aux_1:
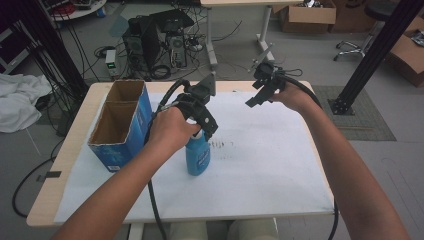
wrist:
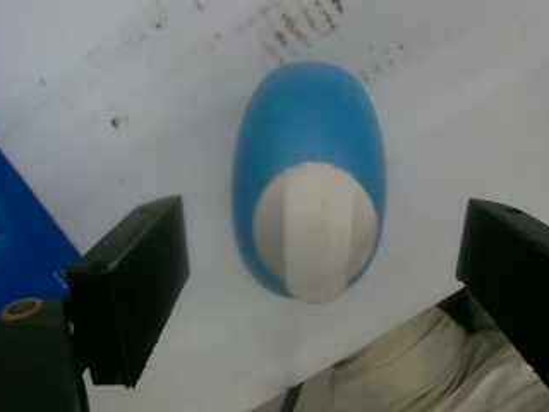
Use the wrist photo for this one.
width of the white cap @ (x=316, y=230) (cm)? 3.2 cm.
